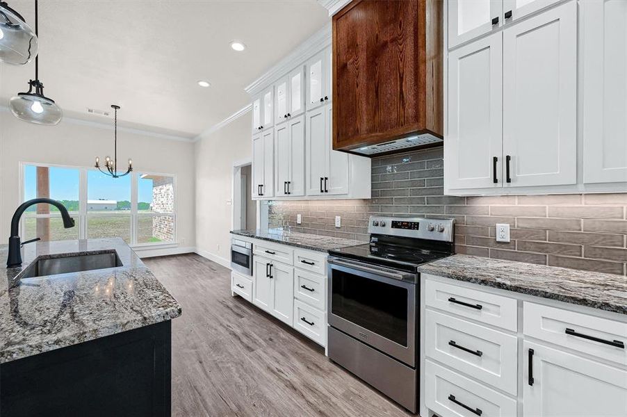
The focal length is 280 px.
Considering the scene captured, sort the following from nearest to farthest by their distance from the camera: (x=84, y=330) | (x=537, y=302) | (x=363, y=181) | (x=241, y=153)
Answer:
(x=84, y=330), (x=537, y=302), (x=363, y=181), (x=241, y=153)

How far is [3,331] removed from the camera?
76 cm

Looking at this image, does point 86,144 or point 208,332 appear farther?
point 86,144

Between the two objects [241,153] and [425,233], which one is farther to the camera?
[241,153]

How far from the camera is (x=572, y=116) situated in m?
1.42

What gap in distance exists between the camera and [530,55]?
5.08 feet

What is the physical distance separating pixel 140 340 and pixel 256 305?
101 inches

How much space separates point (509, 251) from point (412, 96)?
124 centimetres

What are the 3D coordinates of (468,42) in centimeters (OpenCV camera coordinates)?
(100, -108, 179)

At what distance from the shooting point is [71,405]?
826 mm

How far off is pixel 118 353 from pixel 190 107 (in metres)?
4.97

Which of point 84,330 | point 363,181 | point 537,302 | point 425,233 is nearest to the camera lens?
point 84,330

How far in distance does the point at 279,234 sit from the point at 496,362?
7.91 ft

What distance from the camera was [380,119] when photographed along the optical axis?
2.07m

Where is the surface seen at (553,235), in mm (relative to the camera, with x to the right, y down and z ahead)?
(1483, 165, 1705)

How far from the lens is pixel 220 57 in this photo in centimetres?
330

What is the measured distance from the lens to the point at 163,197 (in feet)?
22.8

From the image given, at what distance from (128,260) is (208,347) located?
133cm

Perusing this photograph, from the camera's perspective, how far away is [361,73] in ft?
7.25

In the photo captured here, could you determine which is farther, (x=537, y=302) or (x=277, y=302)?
(x=277, y=302)

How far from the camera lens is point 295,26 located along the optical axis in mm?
2754

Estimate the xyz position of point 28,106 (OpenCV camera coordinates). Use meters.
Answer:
(-2.13, -0.76, 2.07)

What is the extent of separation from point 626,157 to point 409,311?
4.30 feet
